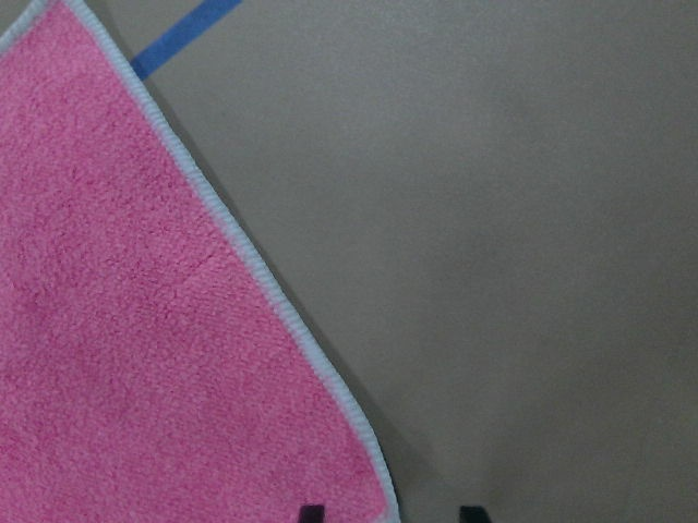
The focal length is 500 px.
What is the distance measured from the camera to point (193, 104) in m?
0.190

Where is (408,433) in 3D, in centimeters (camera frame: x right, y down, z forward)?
(2.0, 5.8, 16.7)

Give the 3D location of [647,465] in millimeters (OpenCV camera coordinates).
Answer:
(90, 62, 151)

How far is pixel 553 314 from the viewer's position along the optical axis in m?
0.159

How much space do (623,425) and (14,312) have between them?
0.745ft

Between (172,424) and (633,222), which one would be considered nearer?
(633,222)

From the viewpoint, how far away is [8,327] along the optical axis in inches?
8.02

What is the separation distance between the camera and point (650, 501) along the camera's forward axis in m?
0.151

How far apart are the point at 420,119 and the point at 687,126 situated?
8.1 cm

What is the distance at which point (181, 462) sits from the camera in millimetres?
181

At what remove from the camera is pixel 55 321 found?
0.653 feet

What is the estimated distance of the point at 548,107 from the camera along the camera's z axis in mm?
162

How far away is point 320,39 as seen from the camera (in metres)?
0.180

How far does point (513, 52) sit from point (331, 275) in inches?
3.75

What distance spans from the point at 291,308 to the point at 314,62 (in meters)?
0.088

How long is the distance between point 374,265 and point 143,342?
9.2 cm

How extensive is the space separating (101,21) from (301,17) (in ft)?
0.276

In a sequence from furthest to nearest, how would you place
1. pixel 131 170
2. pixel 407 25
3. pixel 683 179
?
pixel 131 170, pixel 407 25, pixel 683 179

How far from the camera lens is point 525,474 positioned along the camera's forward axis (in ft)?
0.520

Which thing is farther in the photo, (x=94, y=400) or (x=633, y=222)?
(x=94, y=400)

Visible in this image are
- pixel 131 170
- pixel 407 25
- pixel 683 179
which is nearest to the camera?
pixel 683 179

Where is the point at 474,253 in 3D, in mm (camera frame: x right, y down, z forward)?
(41, -2, 165)

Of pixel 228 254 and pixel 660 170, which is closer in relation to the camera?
pixel 660 170
